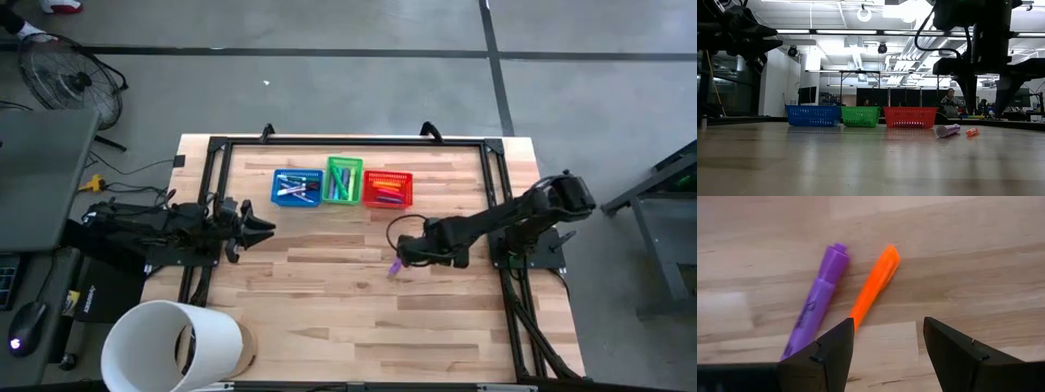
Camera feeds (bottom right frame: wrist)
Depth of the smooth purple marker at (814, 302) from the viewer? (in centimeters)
approximately 14.1 centimeters

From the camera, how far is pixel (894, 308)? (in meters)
approximately 0.149 meters

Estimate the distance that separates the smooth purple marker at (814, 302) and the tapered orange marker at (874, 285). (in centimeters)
approximately 5.0 centimeters

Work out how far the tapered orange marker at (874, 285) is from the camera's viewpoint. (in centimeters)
approximately 13.9 centimeters

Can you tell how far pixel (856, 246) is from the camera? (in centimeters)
approximately 14.1 centimeters

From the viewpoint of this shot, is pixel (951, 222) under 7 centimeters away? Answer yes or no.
no

